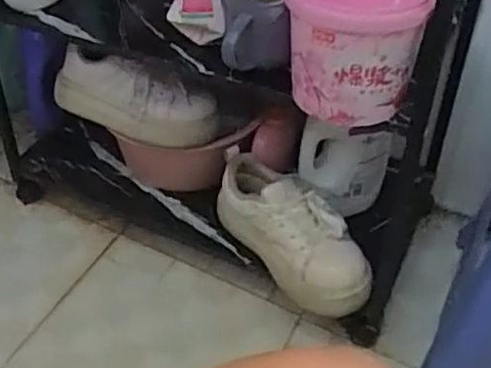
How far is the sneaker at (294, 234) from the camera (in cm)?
83.7
